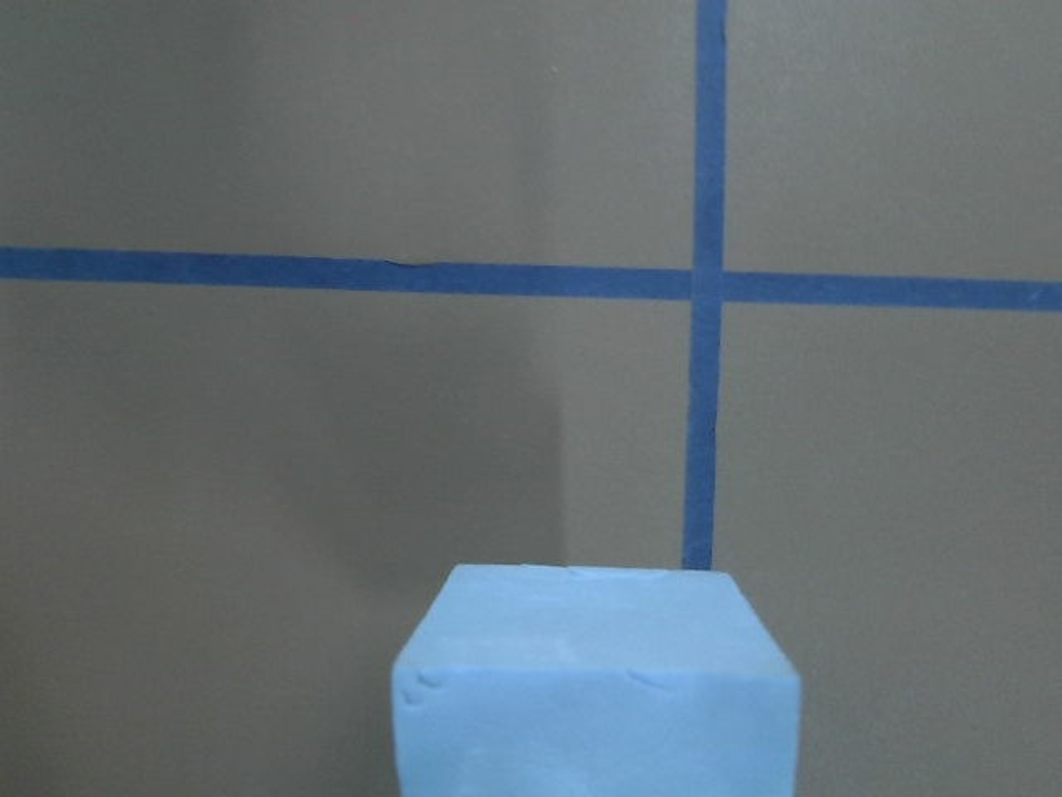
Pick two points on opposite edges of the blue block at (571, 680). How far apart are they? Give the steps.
Actual span ≈ 6.9 cm
Edge pixels: (392, 680), (798, 680)
Span in pixels = 798 - 392 = 406 px
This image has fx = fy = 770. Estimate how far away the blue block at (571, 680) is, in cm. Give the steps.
Distance = focal length * actual span / span in pixels = 770 * 6.9 / 406 = 13.1 cm
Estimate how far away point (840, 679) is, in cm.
25.0
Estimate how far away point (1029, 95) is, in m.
0.245
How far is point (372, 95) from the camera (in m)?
0.238
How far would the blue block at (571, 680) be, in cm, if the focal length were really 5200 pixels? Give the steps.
Distance = focal length * actual span / span in pixels = 5200 * 6.9 / 406 = 88.4 cm
